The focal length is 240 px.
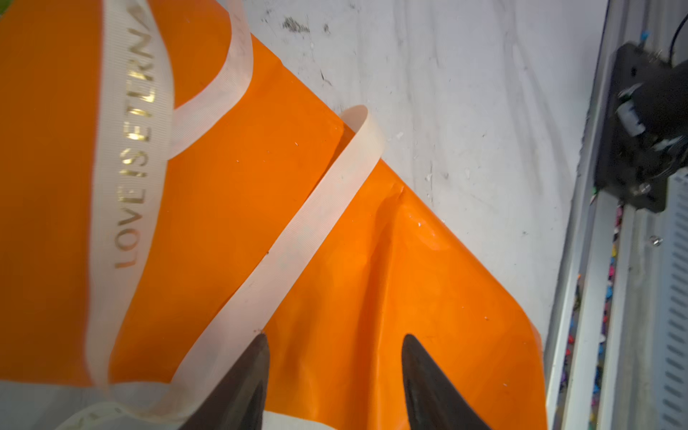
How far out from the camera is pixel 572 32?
0.30 m

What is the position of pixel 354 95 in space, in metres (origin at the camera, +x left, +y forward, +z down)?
(-0.016, 0.235, -0.106)

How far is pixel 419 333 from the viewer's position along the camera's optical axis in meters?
0.16

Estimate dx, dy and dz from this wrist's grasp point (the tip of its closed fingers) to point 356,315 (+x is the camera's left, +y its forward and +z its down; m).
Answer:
(-0.013, 0.065, 0.013)

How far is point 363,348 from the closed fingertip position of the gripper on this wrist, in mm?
67

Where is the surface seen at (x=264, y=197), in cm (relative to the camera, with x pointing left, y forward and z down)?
(5.0, 16.6, -0.9)

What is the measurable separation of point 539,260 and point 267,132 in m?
0.26

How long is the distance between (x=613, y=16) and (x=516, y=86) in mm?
204

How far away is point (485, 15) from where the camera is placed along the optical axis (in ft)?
0.94

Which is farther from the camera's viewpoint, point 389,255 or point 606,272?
point 606,272

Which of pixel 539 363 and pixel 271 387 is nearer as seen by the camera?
pixel 271 387

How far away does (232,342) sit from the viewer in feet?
0.47

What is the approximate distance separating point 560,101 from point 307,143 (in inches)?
11.57

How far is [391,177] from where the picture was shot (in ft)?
0.59

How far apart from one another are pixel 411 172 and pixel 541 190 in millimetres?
136

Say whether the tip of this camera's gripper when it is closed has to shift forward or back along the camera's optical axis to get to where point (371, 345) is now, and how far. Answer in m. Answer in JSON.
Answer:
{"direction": "forward", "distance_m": 0.054}

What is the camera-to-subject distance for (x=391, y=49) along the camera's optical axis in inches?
10.03

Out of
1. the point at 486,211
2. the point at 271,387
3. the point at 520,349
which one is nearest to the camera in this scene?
the point at 271,387

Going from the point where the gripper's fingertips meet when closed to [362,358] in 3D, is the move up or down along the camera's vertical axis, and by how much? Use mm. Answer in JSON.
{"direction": "down", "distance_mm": 34}

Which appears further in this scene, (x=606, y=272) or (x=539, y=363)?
(x=606, y=272)

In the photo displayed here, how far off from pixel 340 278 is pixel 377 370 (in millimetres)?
54

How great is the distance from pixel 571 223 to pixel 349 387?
0.845 ft

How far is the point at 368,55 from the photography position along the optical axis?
0.817ft

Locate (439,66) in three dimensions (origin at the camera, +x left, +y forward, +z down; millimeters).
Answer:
(-109, 259, -146)

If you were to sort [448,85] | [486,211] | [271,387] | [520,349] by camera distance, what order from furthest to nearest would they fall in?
[448,85], [486,211], [520,349], [271,387]

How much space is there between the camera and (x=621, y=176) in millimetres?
245

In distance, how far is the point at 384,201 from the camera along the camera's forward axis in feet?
0.58
